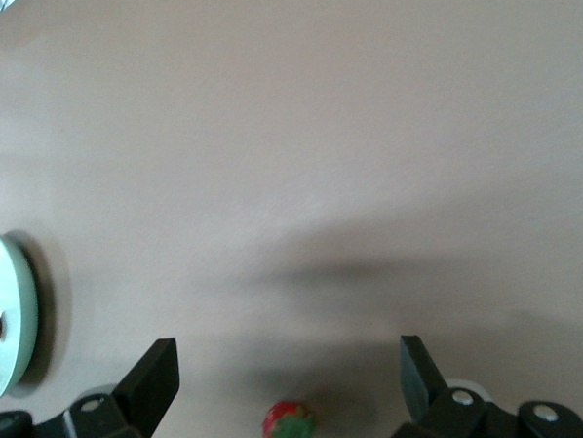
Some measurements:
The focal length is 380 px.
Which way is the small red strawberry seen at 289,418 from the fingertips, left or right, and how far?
left: 5 mm
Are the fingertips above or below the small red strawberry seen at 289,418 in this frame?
above
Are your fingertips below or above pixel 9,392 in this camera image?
above
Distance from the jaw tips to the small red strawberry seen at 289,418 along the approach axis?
67 mm
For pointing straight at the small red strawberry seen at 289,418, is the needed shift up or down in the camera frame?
down
